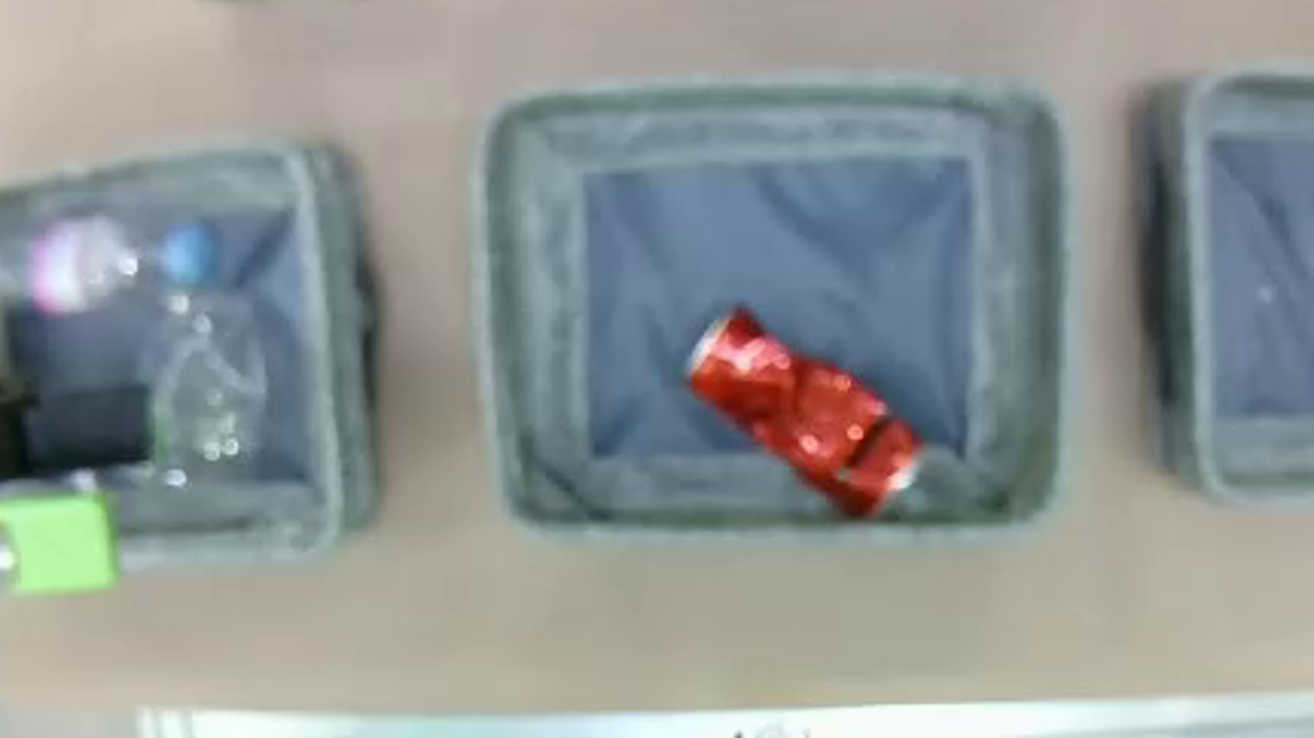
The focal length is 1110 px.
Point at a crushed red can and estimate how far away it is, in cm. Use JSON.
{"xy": [803, 407], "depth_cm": 55.5}
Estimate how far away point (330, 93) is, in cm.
57.3
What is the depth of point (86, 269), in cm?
55.1
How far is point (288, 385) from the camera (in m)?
0.60
